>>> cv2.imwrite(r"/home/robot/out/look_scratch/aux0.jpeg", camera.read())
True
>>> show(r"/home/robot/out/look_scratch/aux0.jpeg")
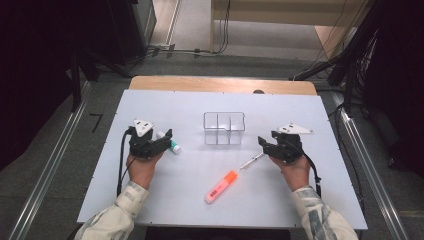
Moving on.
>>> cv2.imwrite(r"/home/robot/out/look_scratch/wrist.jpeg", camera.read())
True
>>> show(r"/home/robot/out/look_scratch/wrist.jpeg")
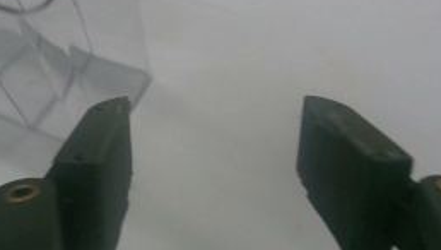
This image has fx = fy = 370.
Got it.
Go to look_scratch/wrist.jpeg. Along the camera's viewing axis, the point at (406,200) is 7.7 centimeters out.
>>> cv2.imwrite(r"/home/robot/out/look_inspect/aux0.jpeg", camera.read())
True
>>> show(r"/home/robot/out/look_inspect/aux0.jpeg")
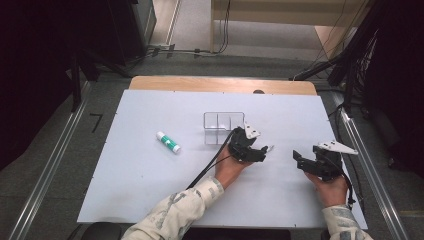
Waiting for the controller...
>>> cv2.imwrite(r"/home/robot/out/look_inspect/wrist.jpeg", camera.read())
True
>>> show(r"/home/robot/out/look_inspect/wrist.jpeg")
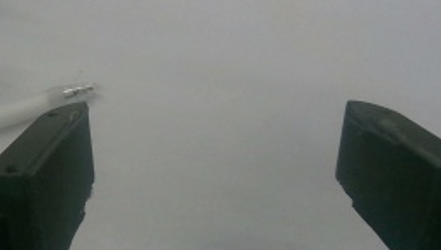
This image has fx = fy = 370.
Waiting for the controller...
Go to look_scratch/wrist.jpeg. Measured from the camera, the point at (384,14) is 24.5 centimeters away.
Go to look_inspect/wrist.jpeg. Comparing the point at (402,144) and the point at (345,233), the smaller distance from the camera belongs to the point at (402,144).
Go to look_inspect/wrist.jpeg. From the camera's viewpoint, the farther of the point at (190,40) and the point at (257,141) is the point at (190,40).
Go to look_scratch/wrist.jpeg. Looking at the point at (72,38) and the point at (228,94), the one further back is the point at (228,94).
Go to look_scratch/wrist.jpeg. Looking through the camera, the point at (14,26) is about 11.5 centimeters away.
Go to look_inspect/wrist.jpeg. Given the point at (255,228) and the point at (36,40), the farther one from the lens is the point at (36,40).
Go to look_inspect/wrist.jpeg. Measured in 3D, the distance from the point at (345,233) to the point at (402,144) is 8.2 centimeters.
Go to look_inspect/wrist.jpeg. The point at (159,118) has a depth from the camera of 17.8 centimeters.
